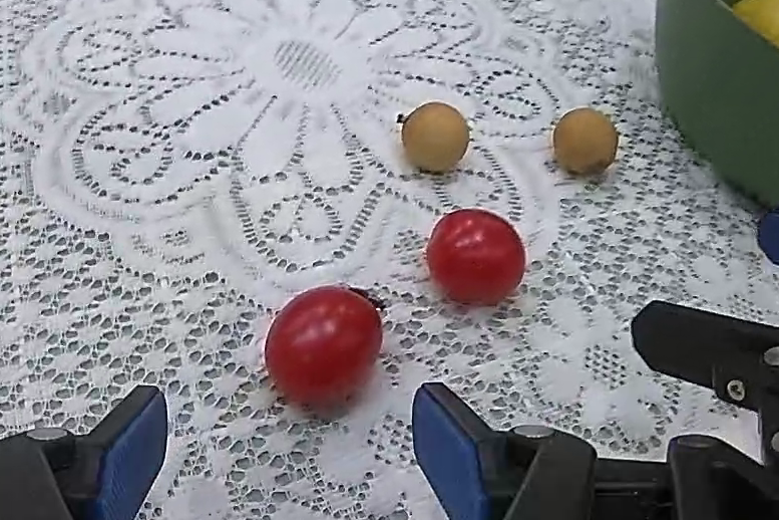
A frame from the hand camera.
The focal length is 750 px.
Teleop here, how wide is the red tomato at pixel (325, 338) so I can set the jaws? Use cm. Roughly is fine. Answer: 3 cm
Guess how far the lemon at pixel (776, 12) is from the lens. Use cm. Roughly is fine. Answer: 32 cm
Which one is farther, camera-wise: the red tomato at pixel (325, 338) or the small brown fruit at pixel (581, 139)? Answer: the small brown fruit
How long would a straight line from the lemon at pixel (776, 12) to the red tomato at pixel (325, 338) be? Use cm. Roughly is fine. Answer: 31 cm
